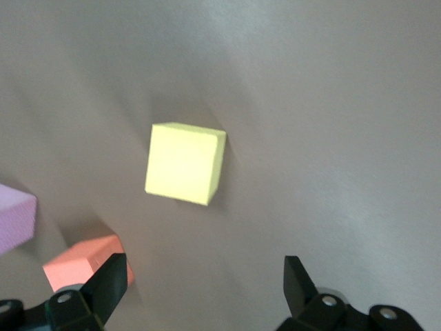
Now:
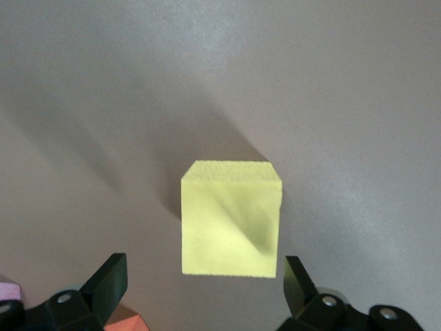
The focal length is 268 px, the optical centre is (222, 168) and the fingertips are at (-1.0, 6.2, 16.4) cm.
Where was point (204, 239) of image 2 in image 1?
[164, 169]
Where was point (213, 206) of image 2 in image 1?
[171, 146]
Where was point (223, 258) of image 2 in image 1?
[174, 184]
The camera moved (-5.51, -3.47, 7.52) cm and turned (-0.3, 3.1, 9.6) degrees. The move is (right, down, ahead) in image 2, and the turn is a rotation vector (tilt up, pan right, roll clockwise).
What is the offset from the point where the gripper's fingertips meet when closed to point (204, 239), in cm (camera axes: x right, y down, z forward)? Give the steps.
Match in image 1: (164, 169)
Lens distortion: small
Without the rotation = (164, 169) rotated by (0.3, -3.1, -9.6) degrees = (150, 179)
Disparity in y = 179 - 239 = -60 px
Pixels from centre = 179 - 168 = 11 px
Depth = (focal length * move down - pixels from centre * move ahead) / disparity = (268 * (-3.47) - 11 * 7.52) / (-60) = (-929.96 - 82.72) / (-60) = -1012.68 / (-60) = 16.9 cm
Right of the camera = (x - centre x) * depth / focal length = (204 - 222) * 16.9 / 268 = -1.1 cm
Down from the camera = (y - centre y) * depth / focal length = (239 - 168) * 16.9 / 268 = 4.5 cm
Offset = (right, down, depth) - fingertips = (-1.1, 4.5, 16.9) - (-1.0, 6.2, 16.4) = (-0.1, -1.7, 0.5) cm
Would the fingertips close on that exact spot? maybe
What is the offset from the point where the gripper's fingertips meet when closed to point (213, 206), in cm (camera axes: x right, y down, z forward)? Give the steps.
Match in image 1: (171, 146)
Lens distortion: small
Without the rotation = (171, 146) rotated by (0.3, -3.1, -9.6) degrees = (153, 154)
Disparity in x = 153 - 213 = -60 px
Pixels from centre = 153 - 222 = -69 px
Depth = (focal length * move right - pixels from centre * move ahead) / disparity = (268 * (-5.51) - (-69) * 7.52) / (-60) = (-1476.68 - (-518.88)) / (-60) = -957.8 / (-60) = 16.0 cm
Right of the camera = (x - centre x) * depth / focal length = (213 - 222) * 16.0 / 268 = -0.5 cm
Down from the camera = (y - centre y) * depth / focal length = (206 - 168) * 16.0 / 268 = 2.3 cm
Offset = (right, down, depth) - fingertips = (-0.5, 2.3, 16.0) - (-1.0, 6.2, 16.4) = (0.5, -3.9, -0.4) cm
Would the fingertips close on that exact spot? no
